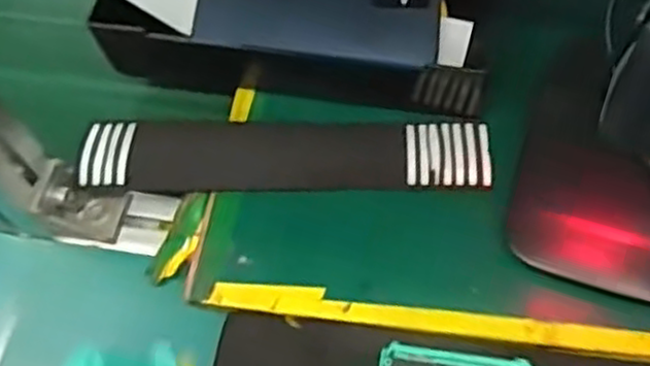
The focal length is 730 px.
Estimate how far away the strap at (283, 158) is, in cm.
46.9
